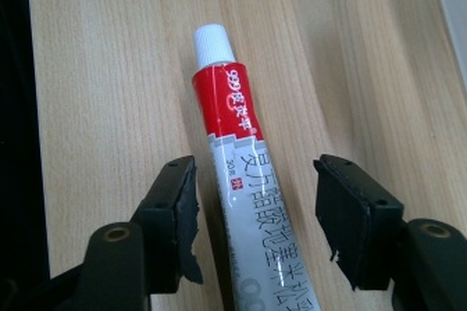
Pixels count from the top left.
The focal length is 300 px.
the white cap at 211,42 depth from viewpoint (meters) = 0.11
